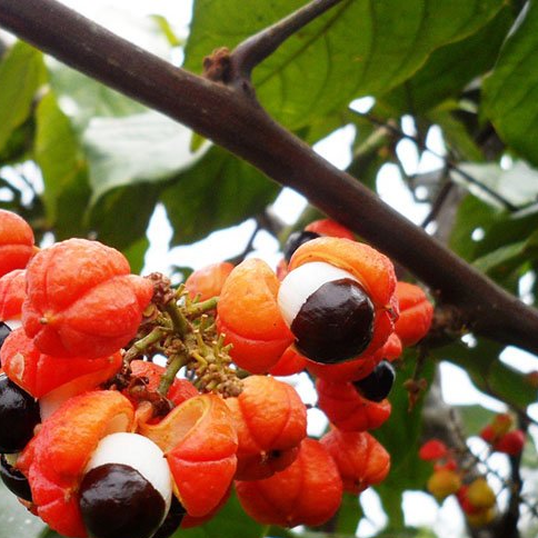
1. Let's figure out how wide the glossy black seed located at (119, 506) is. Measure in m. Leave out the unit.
0.013
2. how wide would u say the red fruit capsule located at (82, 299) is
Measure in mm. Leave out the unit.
19
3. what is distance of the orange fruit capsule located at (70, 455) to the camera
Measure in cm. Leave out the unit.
19.5
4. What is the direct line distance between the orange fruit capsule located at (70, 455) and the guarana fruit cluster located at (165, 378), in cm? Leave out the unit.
2.4
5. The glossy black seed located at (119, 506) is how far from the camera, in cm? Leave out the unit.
19.1
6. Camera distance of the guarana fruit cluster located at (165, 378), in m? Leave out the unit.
0.211
